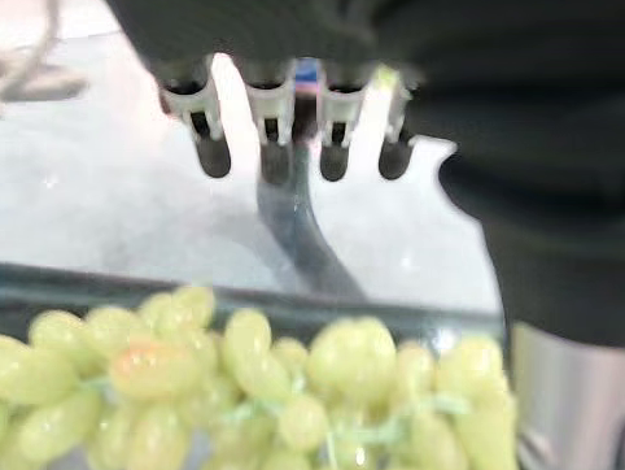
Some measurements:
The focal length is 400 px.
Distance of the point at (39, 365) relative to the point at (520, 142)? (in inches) Approx. 6.7 in.
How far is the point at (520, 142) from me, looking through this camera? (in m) Approx. 0.052 m.
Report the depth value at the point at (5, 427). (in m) Approx. 0.148 m.
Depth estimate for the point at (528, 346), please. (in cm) Approx. 6.4 cm.
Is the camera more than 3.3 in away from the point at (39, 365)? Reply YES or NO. YES.
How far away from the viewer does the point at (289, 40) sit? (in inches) Approx. 3.2 in.
